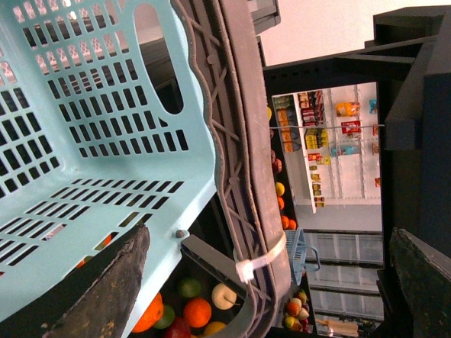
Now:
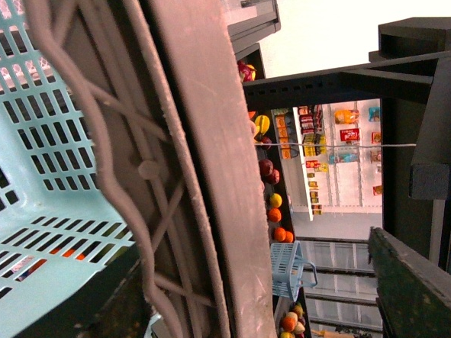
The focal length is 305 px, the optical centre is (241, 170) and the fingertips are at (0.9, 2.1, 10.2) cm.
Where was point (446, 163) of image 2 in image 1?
[413, 118]
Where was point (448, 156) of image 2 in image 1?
[415, 113]
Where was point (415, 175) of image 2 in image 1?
[389, 129]
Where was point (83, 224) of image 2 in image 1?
[115, 183]
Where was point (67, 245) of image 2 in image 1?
[105, 196]
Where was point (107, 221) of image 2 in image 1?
[134, 180]
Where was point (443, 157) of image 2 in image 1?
[411, 114]
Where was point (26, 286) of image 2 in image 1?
[75, 226]
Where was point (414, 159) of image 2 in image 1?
[390, 116]
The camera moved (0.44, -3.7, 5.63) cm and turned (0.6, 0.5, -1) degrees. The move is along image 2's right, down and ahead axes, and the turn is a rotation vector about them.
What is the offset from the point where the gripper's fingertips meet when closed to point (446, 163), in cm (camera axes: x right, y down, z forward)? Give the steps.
In image 1: (413, 118)
Lens distortion: small
Without the rotation = (413, 118) rotated by (-0.6, -0.5, 1) degrees = (410, 124)
Shift in y = 124 - 163 = -39 px
Pixels from centre = 124 - 170 = -46 px
Depth = (focal length * move down - pixels from centre * move ahead) / shift = (305 * (-3.7) - (-46) * 5.63) / (-39) = (-1128.5 - (-258.98)) / (-39) = -869.52 / (-39) = 22.3 cm
Right of the camera ~ 15.2 cm
Down from the camera ~ -0.5 cm
From the fingertips = (right, down, depth) - fingertips = (15.2, -0.5, 22.3) - (0.9, 2.1, 10.2) = (14.3, -2.6, 12.1) cm
If I closed now, would that point be between the fingertips? no
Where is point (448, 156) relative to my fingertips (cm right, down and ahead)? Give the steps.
In image 1: (415, 113)
Lens distortion: small
Without the rotation = (415, 113) rotated by (-0.6, -0.5, 1) degrees = (412, 120)
Shift in x = 412 - 448 = -36 px
Pixels from centre = 412 - 241 = 171 px
Depth = (focal length * move right - pixels from centre * move ahead) / shift = (305 * 0.44 - 171 * 5.63) / (-36) = (134.2 - 962.73) / (-36) = -828.53 / (-36) = 23.0 cm
Right of the camera ~ 15.8 cm
Down from the camera ~ -1.1 cm
From the fingertips = (right, down, depth) - fingertips = (15.8, -1.1, 23.0) - (0.9, 2.1, 10.2) = (14.9, -3.2, 12.8) cm
If I closed now, would that point be between the fingertips? no
